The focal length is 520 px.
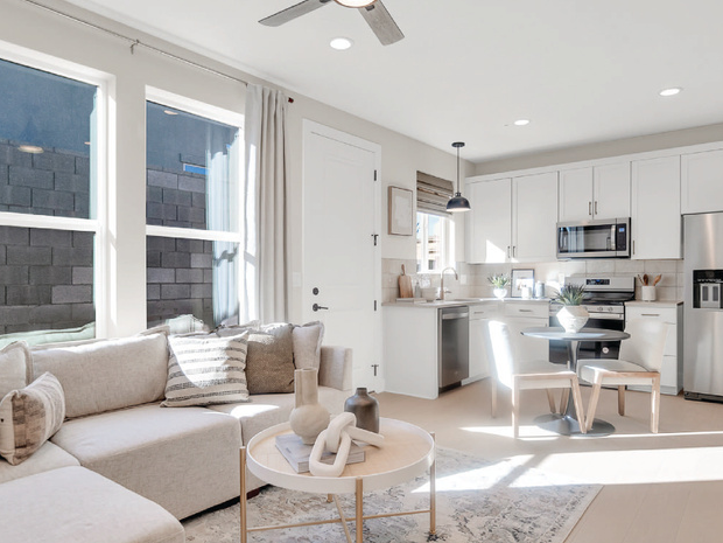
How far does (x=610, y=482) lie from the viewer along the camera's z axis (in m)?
2.81

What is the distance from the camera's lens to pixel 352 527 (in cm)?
230

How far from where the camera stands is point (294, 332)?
127 inches

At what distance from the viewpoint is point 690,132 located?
17.0 feet

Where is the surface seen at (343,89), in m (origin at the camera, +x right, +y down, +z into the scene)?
(-0.14, -1.44, 4.15)

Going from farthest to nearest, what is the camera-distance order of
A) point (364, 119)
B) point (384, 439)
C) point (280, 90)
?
point (364, 119) → point (280, 90) → point (384, 439)

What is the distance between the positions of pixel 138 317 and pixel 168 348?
0.36 meters

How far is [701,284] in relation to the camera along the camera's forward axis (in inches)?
184

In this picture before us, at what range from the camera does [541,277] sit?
19.9ft

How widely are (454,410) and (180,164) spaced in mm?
2854

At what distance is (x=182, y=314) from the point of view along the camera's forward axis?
3472 mm

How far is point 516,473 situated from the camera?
292 cm

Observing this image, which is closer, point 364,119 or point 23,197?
point 23,197

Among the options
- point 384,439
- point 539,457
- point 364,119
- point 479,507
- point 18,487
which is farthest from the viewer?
point 364,119

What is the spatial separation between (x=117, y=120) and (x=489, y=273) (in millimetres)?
4647

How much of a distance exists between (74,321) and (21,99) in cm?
122

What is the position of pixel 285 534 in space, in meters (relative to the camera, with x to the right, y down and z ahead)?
(-0.33, 1.14, 2.25)

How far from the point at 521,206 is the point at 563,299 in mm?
1340

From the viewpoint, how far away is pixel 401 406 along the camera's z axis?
4.49 m

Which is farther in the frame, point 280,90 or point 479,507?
point 280,90

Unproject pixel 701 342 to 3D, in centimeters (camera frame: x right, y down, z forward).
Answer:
(303, 64, 464)

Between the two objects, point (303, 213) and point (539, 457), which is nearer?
point (539, 457)

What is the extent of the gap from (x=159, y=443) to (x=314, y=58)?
261 cm
